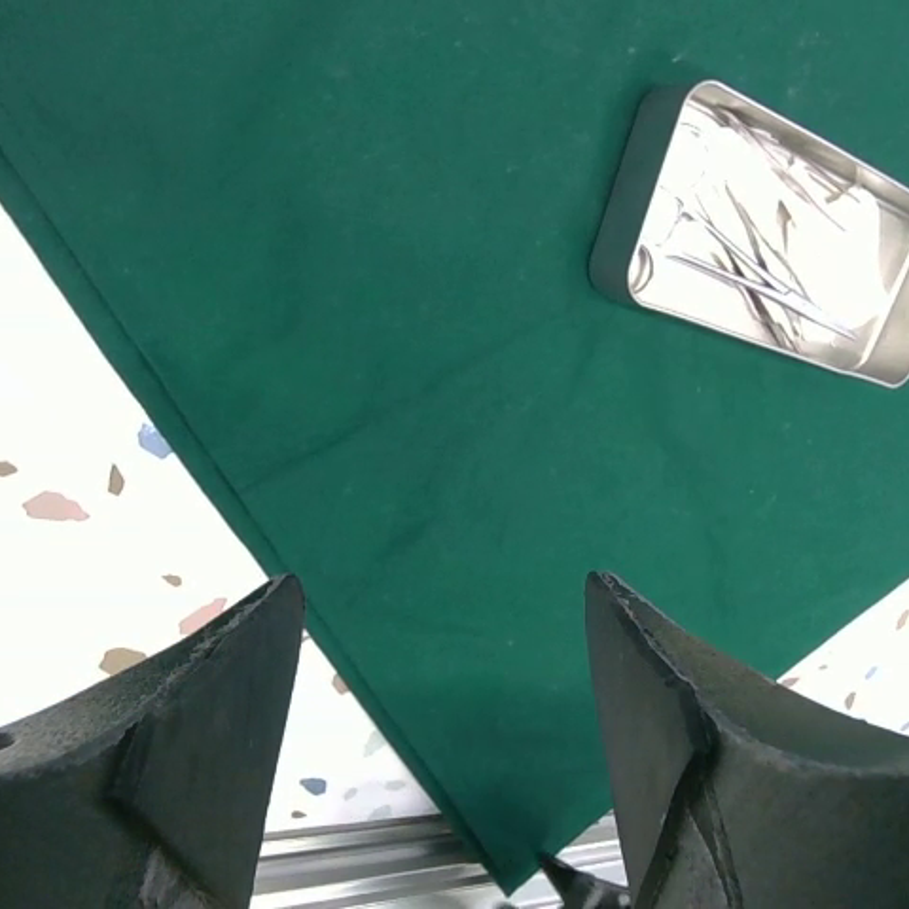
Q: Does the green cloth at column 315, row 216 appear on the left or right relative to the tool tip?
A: left
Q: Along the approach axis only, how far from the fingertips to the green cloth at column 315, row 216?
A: 6.1in
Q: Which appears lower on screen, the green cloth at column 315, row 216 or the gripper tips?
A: the gripper tips
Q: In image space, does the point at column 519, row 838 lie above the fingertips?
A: no
